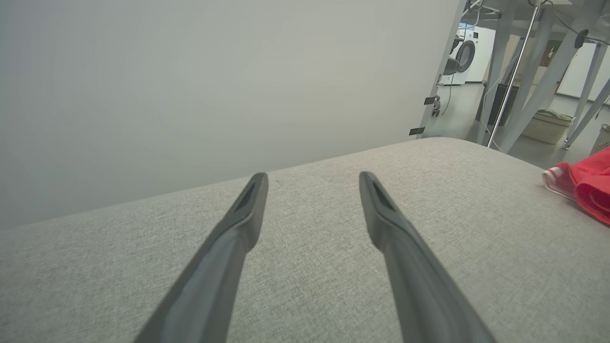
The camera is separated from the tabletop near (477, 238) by 20.3 centimetres.
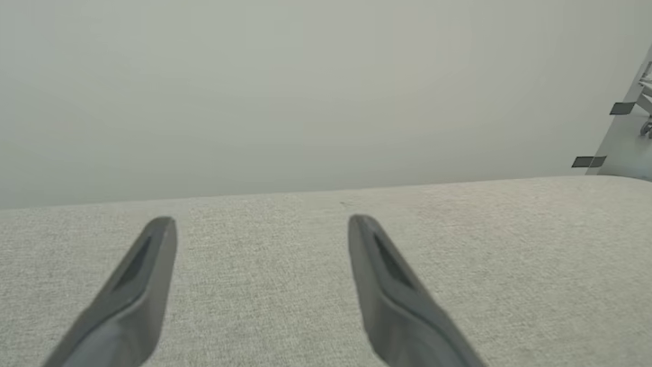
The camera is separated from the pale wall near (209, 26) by 48.9 centimetres.
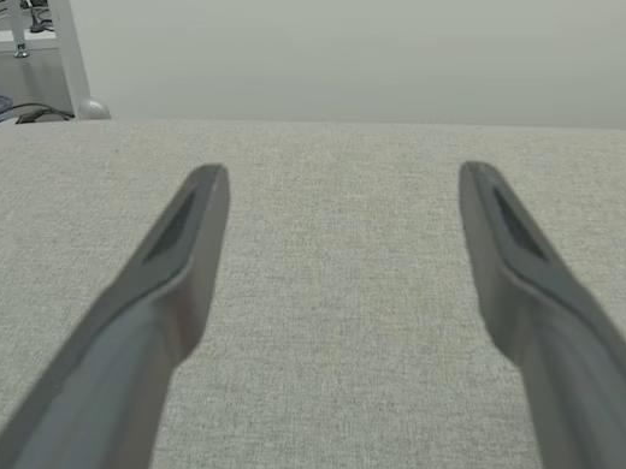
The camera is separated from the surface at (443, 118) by 72.6 centimetres.
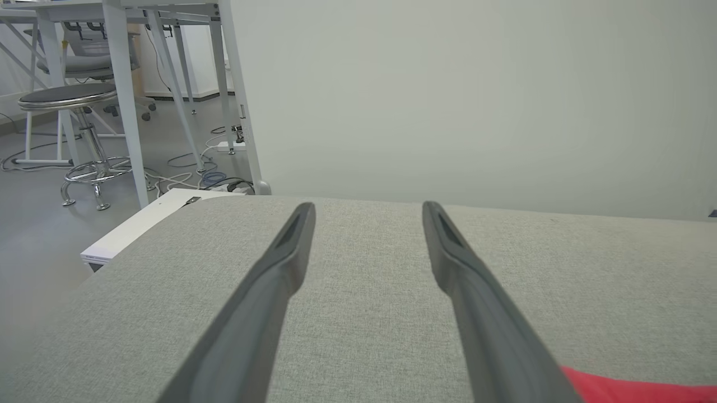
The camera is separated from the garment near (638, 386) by 19.7 centimetres.
